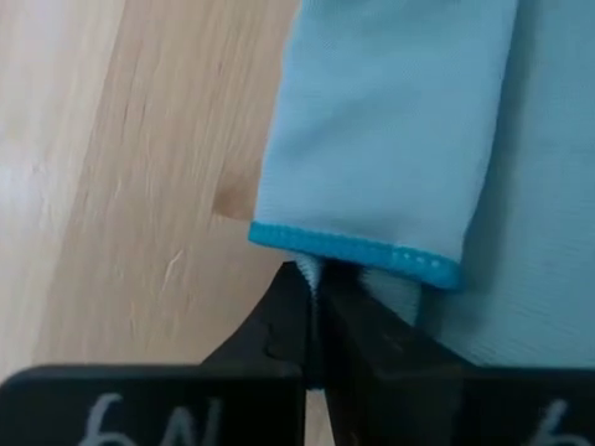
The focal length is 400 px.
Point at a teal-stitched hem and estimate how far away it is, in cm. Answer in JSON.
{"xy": [427, 266], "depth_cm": 8.3}
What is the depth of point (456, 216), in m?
0.088
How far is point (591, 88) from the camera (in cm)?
8.9
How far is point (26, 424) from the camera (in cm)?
3.6
